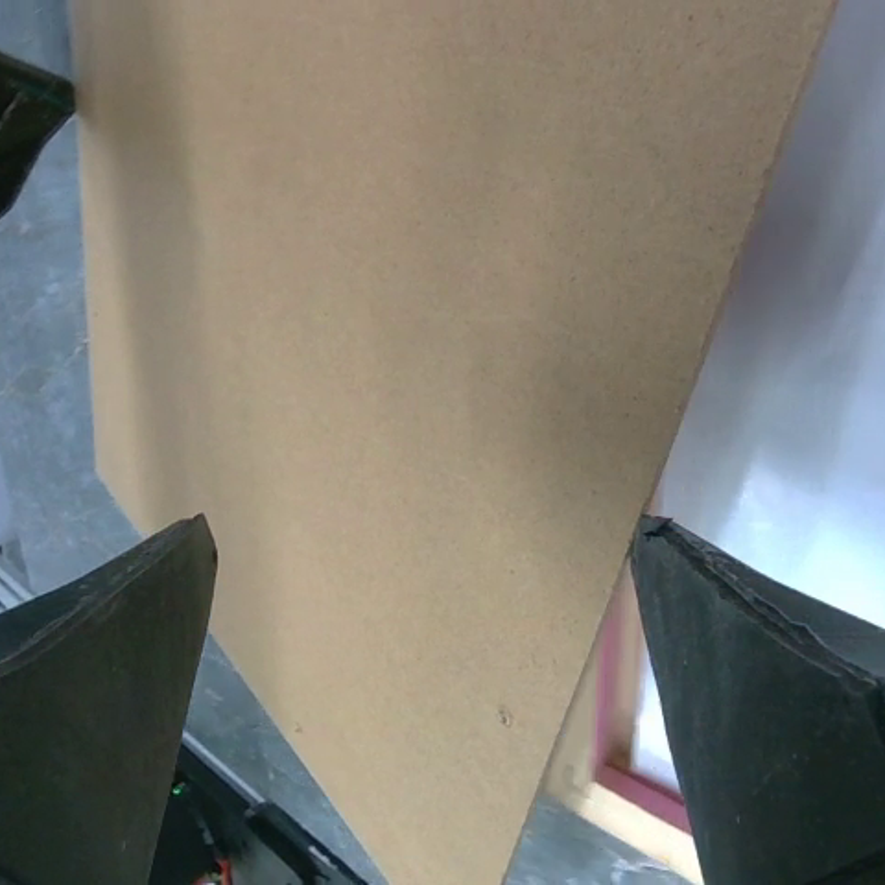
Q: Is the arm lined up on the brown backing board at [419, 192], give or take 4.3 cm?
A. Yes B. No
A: A
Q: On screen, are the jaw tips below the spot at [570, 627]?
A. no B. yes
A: A
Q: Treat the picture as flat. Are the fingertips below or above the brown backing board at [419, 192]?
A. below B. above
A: A
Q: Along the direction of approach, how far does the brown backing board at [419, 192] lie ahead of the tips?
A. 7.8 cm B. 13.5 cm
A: A
